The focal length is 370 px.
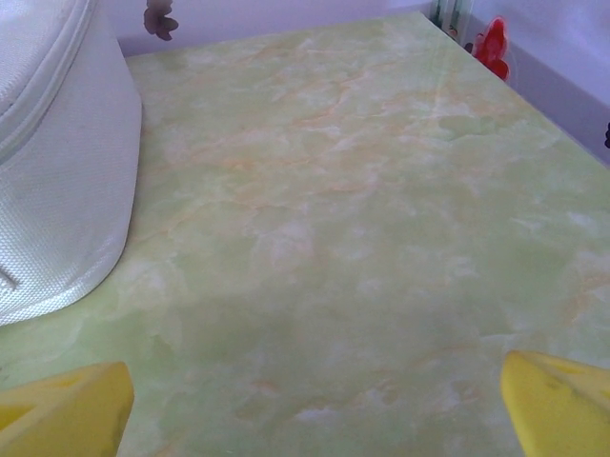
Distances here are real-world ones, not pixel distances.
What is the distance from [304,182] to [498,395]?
5.97 inches

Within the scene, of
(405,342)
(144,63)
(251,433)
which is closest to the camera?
(251,433)

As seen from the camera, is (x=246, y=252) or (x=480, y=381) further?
(x=246, y=252)

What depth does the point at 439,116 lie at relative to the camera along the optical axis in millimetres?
274

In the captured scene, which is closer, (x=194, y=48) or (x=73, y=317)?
(x=73, y=317)

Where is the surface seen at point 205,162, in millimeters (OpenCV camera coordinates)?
(-70, -46, 253)

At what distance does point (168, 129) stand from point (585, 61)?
0.339 metres

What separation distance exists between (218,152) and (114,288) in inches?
4.52

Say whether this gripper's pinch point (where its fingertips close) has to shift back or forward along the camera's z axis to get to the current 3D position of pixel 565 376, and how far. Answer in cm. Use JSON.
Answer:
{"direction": "back", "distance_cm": 1.8}

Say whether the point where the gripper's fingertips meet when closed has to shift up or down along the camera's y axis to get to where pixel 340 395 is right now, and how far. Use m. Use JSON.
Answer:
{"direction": "down", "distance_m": 0.031}

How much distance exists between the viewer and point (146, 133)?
279 millimetres

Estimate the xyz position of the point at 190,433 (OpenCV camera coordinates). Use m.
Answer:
(-0.046, 0.079, 0.143)

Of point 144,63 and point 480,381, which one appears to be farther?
point 144,63

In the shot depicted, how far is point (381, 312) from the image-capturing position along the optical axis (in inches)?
6.79

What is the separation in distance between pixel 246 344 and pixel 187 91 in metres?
0.240

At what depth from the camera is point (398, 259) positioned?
7.54 inches

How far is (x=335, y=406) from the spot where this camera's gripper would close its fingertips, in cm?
6.4

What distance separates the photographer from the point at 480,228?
0.664 ft

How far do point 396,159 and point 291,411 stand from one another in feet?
0.546

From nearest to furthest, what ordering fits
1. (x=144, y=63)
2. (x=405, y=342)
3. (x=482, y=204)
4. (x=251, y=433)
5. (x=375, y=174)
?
(x=251, y=433)
(x=405, y=342)
(x=482, y=204)
(x=375, y=174)
(x=144, y=63)

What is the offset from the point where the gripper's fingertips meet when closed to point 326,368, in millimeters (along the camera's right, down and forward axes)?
(6, 23, 64)

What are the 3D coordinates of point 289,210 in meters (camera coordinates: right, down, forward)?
(-0.011, -0.011, 0.218)

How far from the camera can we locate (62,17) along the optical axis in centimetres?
18.9

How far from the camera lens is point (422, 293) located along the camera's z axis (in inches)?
7.00

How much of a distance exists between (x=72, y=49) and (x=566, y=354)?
0.874 ft

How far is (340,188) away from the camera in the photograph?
0.228 meters

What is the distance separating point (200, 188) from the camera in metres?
0.235
